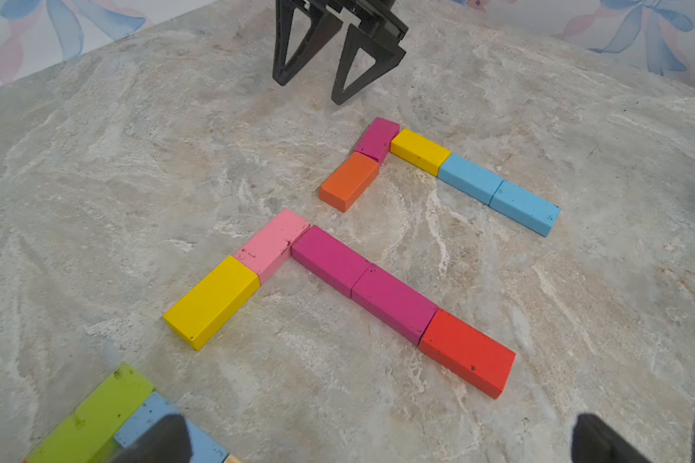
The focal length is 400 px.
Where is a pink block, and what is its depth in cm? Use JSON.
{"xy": [265, 253], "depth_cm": 31.2}
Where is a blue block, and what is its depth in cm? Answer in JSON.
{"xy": [515, 201], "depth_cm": 37.2}
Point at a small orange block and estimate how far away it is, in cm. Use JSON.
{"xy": [356, 174], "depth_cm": 37.9}
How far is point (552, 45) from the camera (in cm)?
60.9
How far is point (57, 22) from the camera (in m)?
0.488
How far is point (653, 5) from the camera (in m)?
0.583
